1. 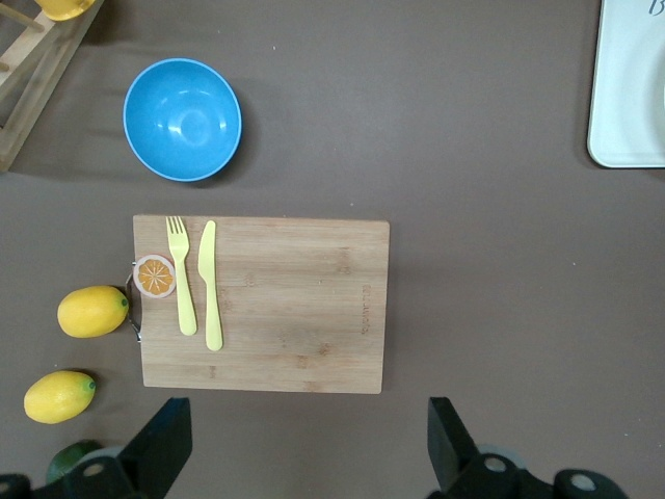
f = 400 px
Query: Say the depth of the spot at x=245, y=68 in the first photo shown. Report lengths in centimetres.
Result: 50.0 cm
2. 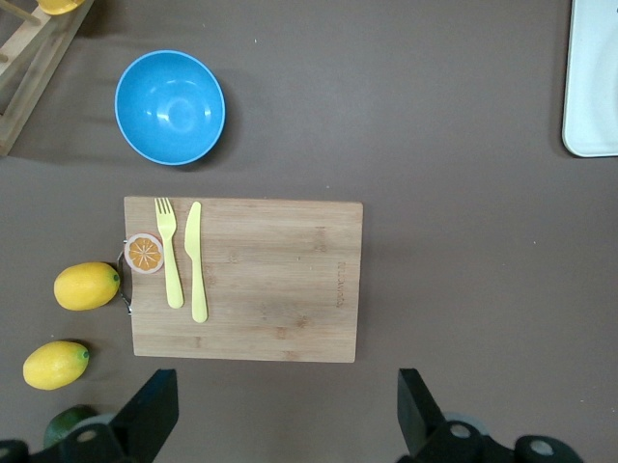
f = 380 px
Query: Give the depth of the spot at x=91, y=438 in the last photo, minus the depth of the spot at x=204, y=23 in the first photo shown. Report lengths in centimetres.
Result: -38.9 cm
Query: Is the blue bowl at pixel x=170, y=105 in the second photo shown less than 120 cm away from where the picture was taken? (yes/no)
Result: yes
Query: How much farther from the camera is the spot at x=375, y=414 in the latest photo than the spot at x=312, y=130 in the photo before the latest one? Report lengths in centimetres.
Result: 7.7 cm
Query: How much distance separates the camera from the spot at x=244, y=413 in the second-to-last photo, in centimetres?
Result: 58.0 cm
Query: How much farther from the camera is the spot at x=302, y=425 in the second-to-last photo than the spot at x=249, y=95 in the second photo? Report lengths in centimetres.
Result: 7.7 cm
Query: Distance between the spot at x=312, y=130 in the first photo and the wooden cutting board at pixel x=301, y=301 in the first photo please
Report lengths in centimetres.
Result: 22.3 cm
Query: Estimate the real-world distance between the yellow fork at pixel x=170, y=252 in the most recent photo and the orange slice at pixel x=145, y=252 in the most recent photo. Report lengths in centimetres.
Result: 3.7 cm
